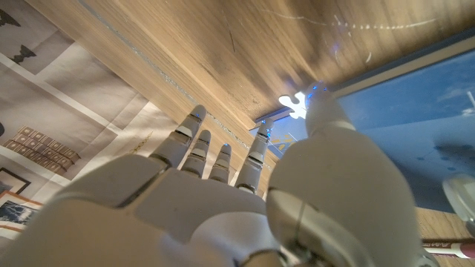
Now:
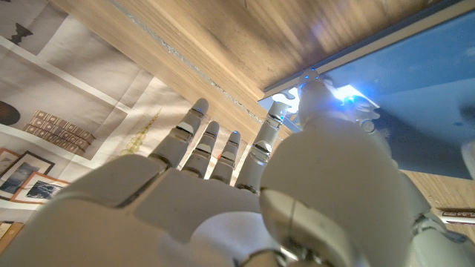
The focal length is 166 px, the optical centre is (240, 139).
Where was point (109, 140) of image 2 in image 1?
[94, 160]
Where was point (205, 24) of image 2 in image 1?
[200, 60]
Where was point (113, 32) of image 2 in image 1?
[115, 59]
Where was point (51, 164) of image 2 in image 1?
[26, 183]
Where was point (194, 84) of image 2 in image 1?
[187, 110]
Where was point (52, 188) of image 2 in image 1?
[21, 209]
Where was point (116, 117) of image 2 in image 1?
[106, 138]
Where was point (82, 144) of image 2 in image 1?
[65, 163]
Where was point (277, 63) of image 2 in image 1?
[260, 97]
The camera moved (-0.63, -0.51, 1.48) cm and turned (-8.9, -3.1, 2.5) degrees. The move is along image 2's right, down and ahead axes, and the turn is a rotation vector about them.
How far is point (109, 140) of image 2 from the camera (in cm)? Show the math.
In image 1: (94, 160)
Lens distortion: small
With the camera's turn undone = (94, 160) rotated by (8.9, 3.1, -2.5) degrees = (111, 140)
Shift in x = 111 - 109 = 2 px, too small to triangulate
Depth ≈ 44.8 cm
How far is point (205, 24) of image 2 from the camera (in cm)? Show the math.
In image 1: (200, 60)
Lens distortion: small, but non-square pixels can throw off triangulation
Depth ≈ 18.5 cm
